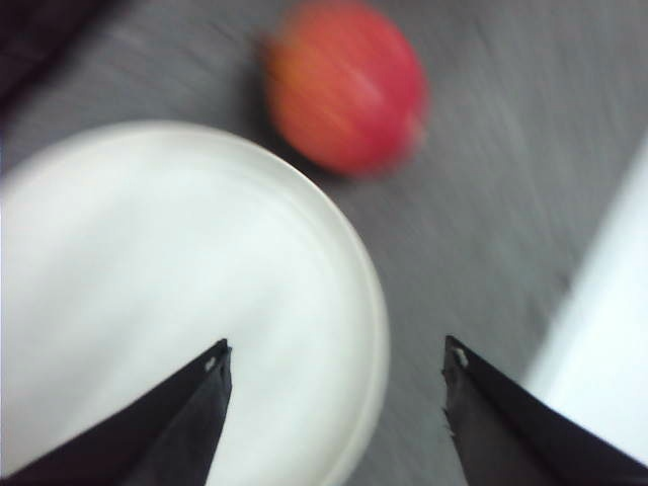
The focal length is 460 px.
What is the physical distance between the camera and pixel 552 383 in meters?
0.266

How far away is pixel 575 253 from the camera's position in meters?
0.286

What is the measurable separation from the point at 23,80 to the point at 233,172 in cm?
12.5

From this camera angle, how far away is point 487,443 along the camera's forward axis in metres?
0.094

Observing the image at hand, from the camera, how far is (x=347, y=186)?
27.7cm

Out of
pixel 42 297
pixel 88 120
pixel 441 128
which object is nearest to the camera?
pixel 42 297

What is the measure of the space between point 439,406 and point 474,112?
182 millimetres

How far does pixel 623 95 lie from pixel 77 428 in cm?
38.3

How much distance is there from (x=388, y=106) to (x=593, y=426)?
212mm

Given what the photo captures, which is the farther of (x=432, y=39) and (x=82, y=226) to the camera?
(x=432, y=39)

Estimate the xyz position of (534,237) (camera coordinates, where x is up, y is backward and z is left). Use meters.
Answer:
(0.003, -0.285, -0.122)

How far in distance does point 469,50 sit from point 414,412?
0.231 metres

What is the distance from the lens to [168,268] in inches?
9.72

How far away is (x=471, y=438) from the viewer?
0.336 ft

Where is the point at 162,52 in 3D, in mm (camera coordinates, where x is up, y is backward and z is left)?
(112, -273, 103)

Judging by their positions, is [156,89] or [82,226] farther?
[156,89]

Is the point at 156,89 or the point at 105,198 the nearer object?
the point at 105,198

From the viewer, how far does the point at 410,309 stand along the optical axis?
0.267 m

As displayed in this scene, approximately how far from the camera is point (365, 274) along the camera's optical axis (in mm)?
255

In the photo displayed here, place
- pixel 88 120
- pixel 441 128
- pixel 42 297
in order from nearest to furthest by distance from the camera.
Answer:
1. pixel 42 297
2. pixel 88 120
3. pixel 441 128

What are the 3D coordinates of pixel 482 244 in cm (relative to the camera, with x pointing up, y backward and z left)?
(-0.1, -28.0, -8.8)

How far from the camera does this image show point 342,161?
23.7 centimetres

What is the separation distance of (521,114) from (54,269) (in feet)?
0.950
